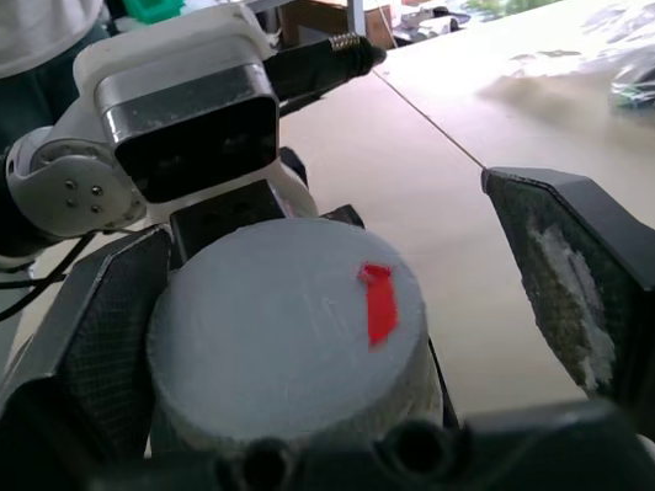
The span of the round grey screw lid from edge to edge is 1.8 inches.
The round grey screw lid has a depth from the camera of 3.3 inches.
